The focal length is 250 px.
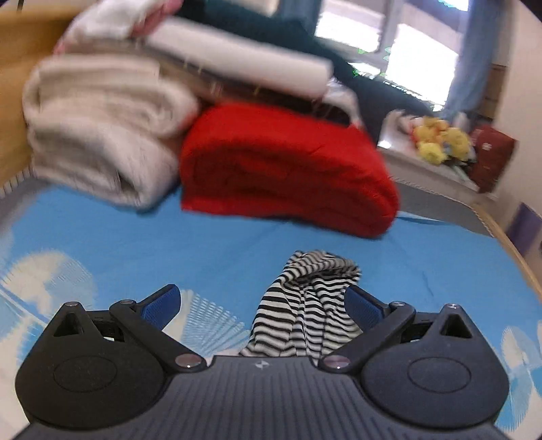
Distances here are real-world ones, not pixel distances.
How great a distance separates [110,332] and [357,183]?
548 millimetres

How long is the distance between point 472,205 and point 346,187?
1105mm

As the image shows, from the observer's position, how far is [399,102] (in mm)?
598

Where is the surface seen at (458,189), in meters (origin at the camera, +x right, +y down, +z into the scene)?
(1.023, -0.197, 1.032)

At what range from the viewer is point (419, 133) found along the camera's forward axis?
110.2cm

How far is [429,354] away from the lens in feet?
0.17

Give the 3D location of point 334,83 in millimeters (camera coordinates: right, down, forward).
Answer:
(192, -398, 602)

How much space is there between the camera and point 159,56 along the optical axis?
1.568ft

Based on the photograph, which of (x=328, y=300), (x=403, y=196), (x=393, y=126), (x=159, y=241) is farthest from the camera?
(x=393, y=126)

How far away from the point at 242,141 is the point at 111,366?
49.2 cm

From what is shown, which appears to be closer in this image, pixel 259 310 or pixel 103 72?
pixel 259 310

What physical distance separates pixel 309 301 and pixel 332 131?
0.38 m

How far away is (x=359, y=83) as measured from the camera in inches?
23.99

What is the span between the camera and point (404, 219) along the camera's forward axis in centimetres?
77.4

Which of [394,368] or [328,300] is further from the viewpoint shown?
[328,300]

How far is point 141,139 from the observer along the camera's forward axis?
1.711 ft

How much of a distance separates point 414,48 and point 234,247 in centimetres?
205.2

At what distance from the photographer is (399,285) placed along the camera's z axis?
0.52m

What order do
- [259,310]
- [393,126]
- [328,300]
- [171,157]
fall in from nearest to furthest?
[259,310], [328,300], [171,157], [393,126]

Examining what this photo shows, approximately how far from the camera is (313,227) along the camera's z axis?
64.5cm

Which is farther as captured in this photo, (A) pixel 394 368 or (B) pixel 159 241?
(B) pixel 159 241

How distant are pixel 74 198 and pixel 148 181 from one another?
10.03 inches

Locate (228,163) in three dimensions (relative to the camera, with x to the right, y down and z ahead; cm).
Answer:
(-8.1, -13.7, 53.5)
